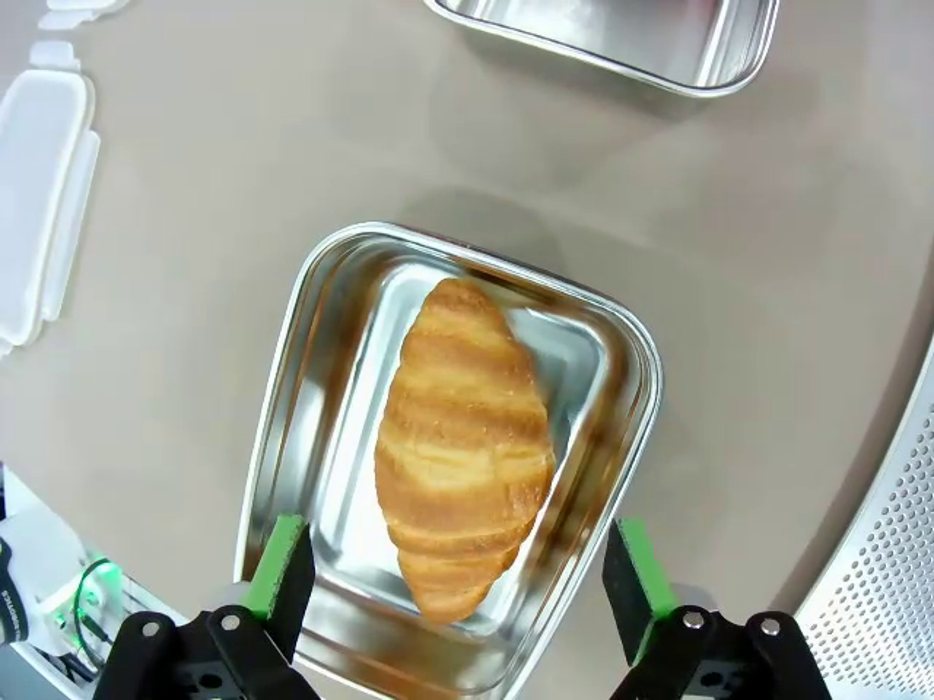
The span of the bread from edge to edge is 7 cm.
